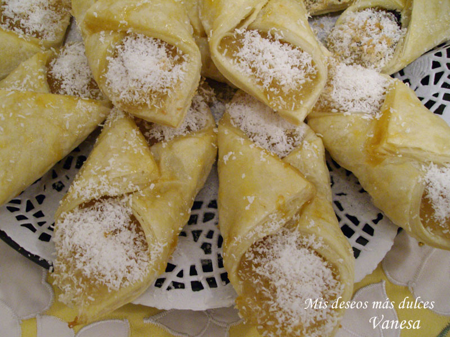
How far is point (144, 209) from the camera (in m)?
0.213
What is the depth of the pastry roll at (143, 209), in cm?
23.1
